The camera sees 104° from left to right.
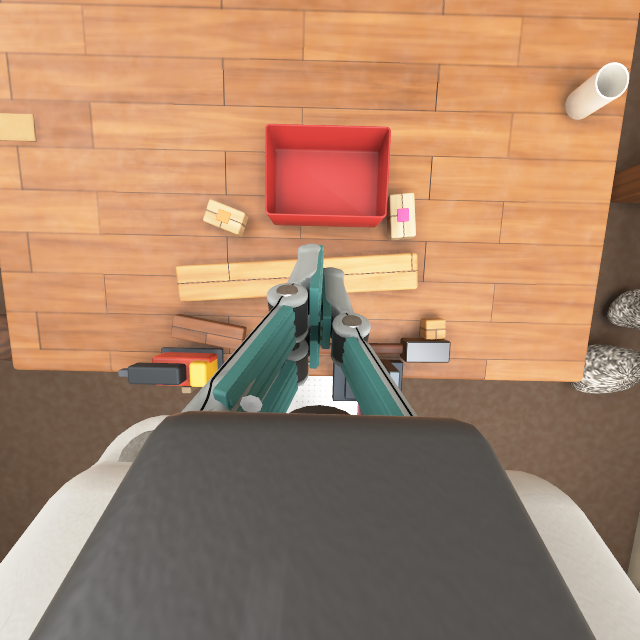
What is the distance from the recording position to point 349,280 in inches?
24.21

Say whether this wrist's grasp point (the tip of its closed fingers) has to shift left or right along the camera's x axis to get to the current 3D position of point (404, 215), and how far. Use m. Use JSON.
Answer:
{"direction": "right", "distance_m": 0.197}

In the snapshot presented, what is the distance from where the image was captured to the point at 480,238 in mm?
624

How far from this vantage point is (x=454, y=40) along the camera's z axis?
1.874 feet

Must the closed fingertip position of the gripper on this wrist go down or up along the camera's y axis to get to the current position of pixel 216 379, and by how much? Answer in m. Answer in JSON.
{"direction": "down", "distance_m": 0.027}

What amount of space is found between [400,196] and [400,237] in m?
0.092

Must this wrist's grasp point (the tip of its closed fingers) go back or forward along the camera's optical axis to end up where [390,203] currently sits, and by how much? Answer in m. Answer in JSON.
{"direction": "forward", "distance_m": 0.449}

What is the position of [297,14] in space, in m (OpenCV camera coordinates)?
(-0.051, -0.693, 0.564)

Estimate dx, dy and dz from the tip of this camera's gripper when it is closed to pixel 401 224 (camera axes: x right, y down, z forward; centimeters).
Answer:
(19.2, -21.2, 45.4)

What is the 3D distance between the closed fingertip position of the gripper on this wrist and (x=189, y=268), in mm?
588

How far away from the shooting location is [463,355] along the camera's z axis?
2.168 feet

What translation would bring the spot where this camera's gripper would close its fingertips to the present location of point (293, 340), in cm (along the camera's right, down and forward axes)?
(-1.0, 2.0, -4.3)

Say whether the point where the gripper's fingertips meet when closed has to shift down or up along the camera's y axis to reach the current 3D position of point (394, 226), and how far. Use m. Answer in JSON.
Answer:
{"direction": "up", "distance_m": 0.208}

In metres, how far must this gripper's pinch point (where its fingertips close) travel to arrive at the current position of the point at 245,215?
0.545

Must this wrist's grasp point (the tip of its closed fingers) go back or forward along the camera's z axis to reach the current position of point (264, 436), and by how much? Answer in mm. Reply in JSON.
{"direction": "back", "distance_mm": 111}

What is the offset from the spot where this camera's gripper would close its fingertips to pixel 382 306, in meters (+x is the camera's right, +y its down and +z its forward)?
(0.162, -0.022, 0.513)

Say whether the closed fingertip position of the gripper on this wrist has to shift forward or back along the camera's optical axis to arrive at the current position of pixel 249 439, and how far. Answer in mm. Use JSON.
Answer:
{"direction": "back", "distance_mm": 111}

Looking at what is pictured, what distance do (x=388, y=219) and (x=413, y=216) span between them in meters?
0.057

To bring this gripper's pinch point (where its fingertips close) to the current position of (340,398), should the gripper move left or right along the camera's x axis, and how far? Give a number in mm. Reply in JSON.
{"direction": "right", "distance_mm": 53}

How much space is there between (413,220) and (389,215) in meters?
0.057
